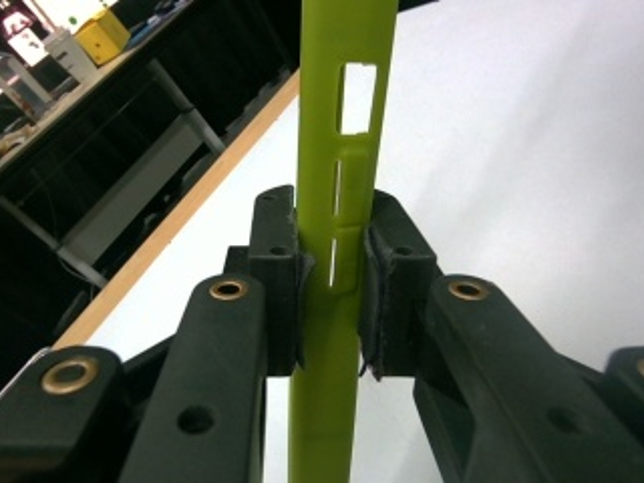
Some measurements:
Straight-line distance, the spot at pixel x=103, y=43 to the spot at pixel x=606, y=292?
A. 1438 mm
B. 730 mm
C. 370 mm
D. 2836 mm
Answer:
A
For this image, determine the depth of the spot at pixel x=339, y=151.
A. 89 mm
B. 48 mm
C. 26 mm
D. 164 mm
Answer:
A
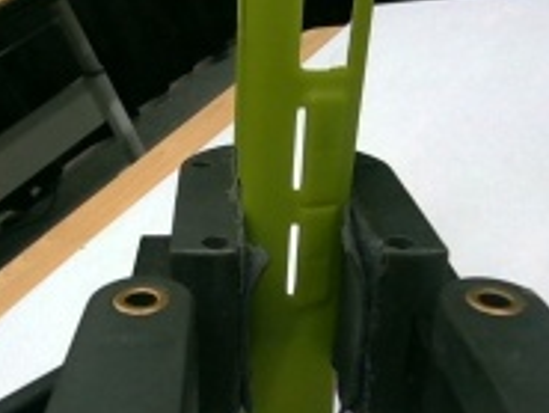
Straight-line distance, the spot at pixel x=102, y=313 to the spot at pixel x=143, y=7?
A. 4983 mm
B. 2409 mm
Answer:
B
For this image, determine the depth of the spot at pixel x=108, y=135.
A. 2217 mm
B. 1564 mm
Answer:
A
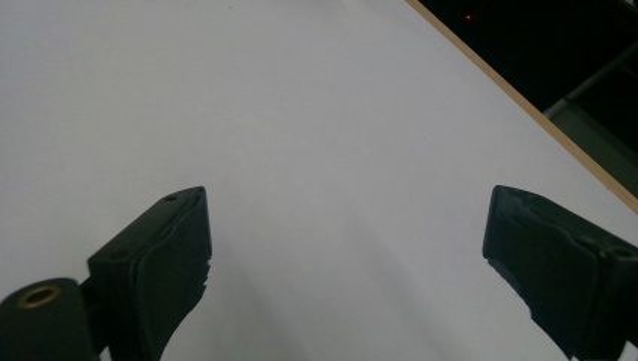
Straight-line distance, the spot at pixel x=182, y=119 to the spot at pixel x=325, y=71?
A. 127 mm
B. 68 mm
C. 37 mm
Answer:
A
For this image, determine the depth of the spot at pixel x=634, y=172.
A. 1261 mm
B. 816 mm
Answer:
A
